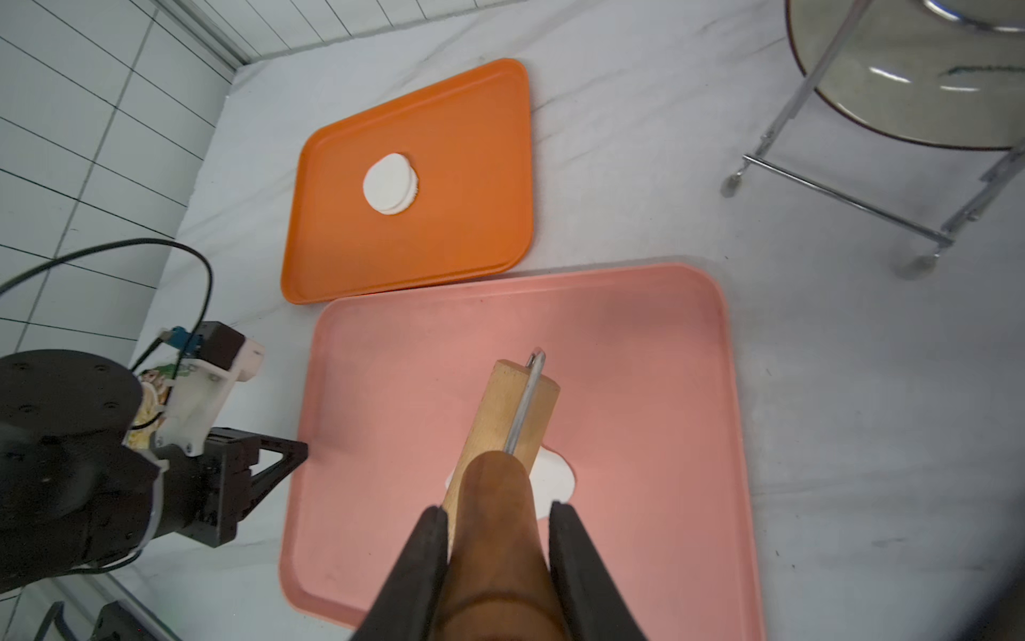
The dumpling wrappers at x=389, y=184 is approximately 2.5 inches in width.
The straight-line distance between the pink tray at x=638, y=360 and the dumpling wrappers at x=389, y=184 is 12.2 inches.
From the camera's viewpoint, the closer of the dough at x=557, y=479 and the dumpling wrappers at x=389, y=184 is the dough.
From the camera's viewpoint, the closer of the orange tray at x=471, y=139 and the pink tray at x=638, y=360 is the pink tray.
